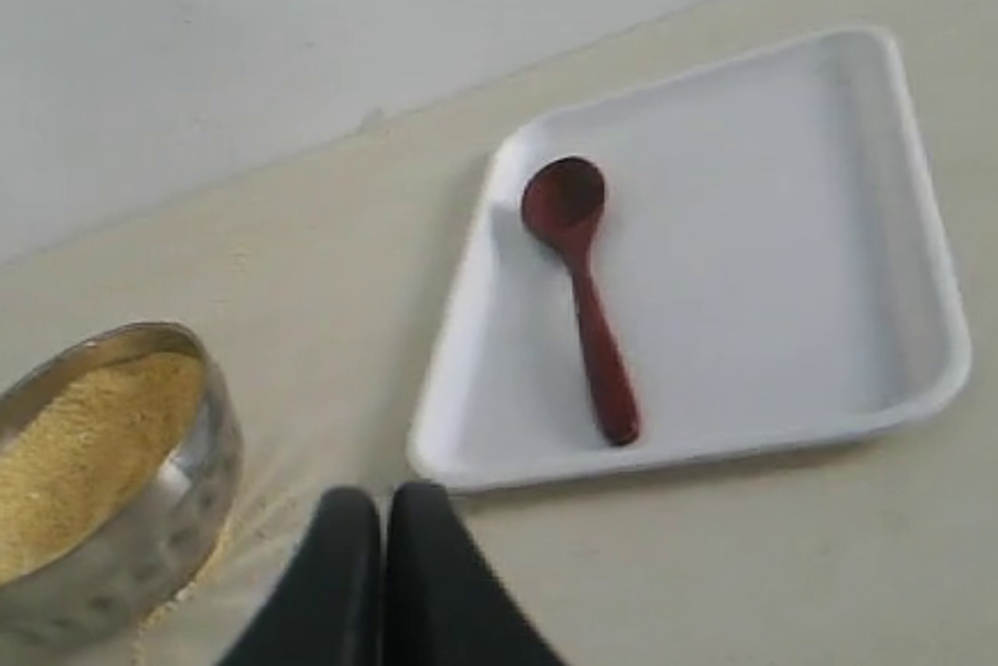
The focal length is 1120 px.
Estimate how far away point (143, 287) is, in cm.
68.8
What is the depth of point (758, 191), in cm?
47.5
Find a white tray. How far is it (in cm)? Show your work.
Pixel: (772, 262)
Endpoints: (443, 328), (936, 214)
Size in pixels = sqrt((936 - 443)^2 + (328 - 214)^2) = 506 px
Physical size ≈ 19.4 cm
Depth = focal length * physical size / size in pixels = 1120 * 19.4 / 506 = 42.9 cm
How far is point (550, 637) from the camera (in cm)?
34.5
